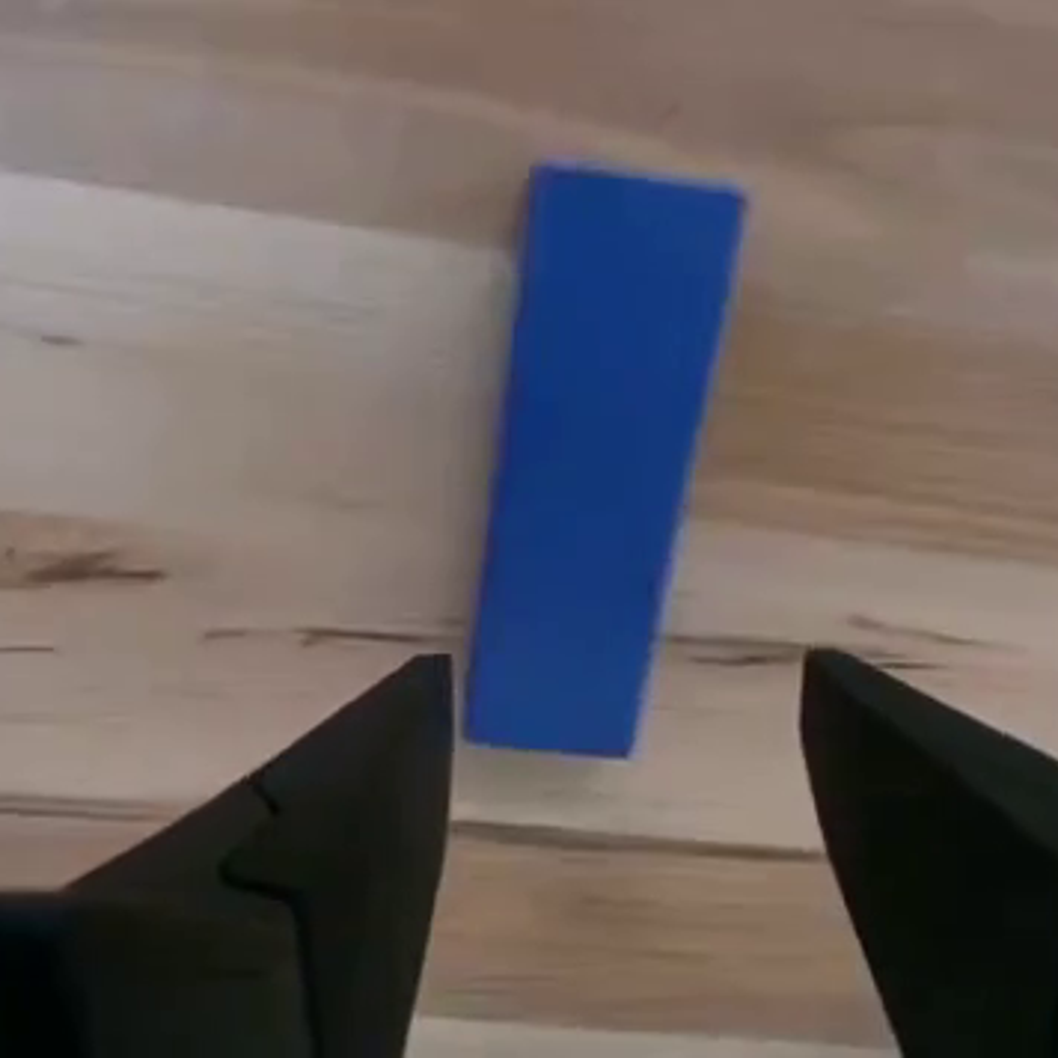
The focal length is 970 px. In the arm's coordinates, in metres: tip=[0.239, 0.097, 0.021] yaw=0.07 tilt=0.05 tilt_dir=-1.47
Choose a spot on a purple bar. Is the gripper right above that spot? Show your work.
Purple bar: at (601, 459)
Where the gripper would land: (624, 575)
Offset right in the image ≈ -0.003 m
Offset up in the image ≈ 0.017 m
Image right, in the arm's axes = (cos(yaw), sin(yaw)) = (cos(0.07), sin(0.07)) = (0.998, 0.070)
Image up, in the arm's axes = (-sin(yaw), cos(yaw)) = (-0.070, 0.998)
Move = offset right · image right + offset up · image up = -0.003 · (0.998, 0.070) + 0.017 · (-0.070, 0.998) = (-0.004, 0.017) m
Goal = tip + move = (0.239, 0.097) + (-0.004, 0.017) = (0.235, 0.114) m
Distance to move = √((-0.004)² + 0.017²) = 0.017 m
Lined up (within 0.02 m)? 0.017 < 0.02, so yes
